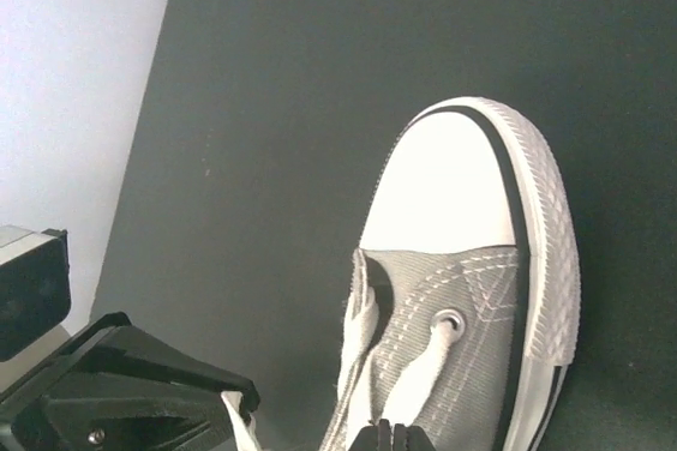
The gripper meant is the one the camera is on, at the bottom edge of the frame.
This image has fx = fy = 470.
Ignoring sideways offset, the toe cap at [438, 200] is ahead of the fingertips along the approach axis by 2.5 inches.
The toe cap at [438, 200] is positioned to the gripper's right.
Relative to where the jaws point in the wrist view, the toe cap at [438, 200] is 1.3 inches up.
